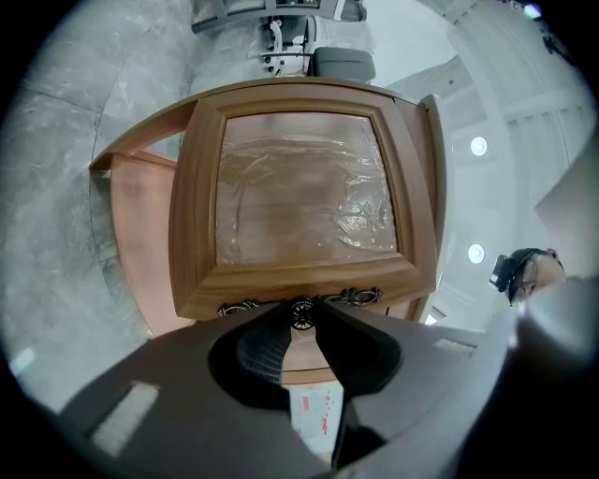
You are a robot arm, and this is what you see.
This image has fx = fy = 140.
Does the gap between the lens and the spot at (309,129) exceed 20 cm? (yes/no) no
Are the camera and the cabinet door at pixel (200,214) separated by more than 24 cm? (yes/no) no
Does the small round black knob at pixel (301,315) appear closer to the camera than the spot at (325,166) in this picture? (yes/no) yes
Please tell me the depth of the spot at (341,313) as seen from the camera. approximately 7.6 cm
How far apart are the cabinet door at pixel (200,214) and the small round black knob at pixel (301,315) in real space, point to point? approximately 13.9 cm
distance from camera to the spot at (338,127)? approximately 14.1 cm
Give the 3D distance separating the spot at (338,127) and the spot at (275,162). approximately 8.8 cm
